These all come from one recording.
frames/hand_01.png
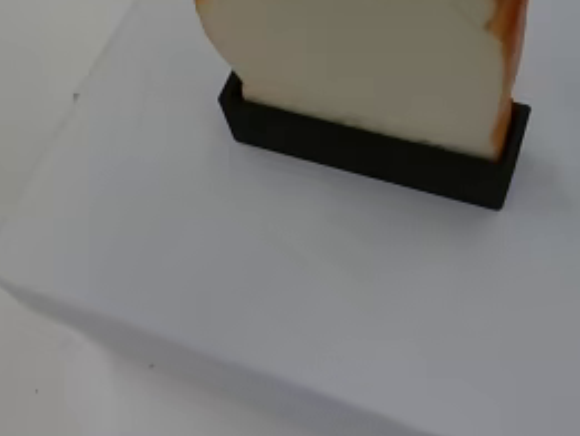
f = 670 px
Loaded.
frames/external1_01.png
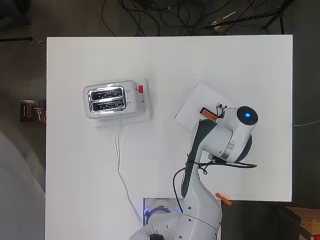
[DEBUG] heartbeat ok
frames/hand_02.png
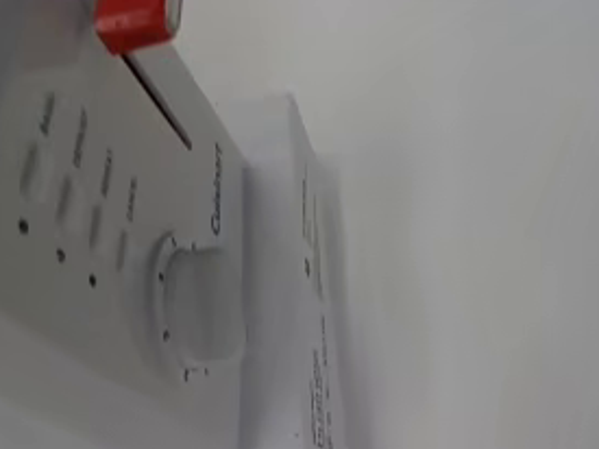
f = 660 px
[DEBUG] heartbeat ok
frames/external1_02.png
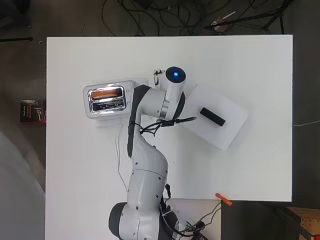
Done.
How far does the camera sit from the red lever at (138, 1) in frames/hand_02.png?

17.0 cm

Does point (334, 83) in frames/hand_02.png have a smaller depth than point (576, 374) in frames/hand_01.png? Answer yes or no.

no

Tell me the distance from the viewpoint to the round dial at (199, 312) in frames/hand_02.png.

21.3 cm

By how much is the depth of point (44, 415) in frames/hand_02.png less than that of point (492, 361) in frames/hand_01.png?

9.3 cm

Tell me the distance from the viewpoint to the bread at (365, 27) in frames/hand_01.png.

21.5 cm

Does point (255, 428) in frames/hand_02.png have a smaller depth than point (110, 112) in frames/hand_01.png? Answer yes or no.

yes

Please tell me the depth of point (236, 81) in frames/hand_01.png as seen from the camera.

27.9 cm

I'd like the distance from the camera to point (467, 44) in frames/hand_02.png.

38.6 cm

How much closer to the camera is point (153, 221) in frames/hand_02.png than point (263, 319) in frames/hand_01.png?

6.6 cm

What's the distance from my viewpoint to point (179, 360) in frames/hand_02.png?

20.0 cm

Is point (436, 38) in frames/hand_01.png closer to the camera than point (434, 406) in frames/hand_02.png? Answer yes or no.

yes

